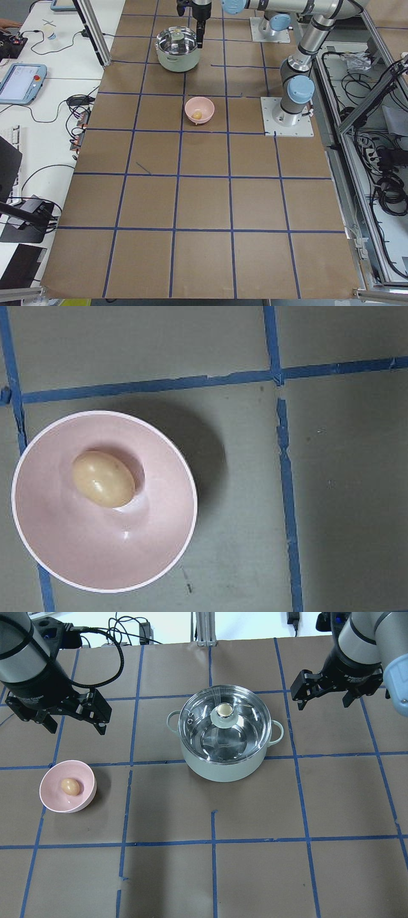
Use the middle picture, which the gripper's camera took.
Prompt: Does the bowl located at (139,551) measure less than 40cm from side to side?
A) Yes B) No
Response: A

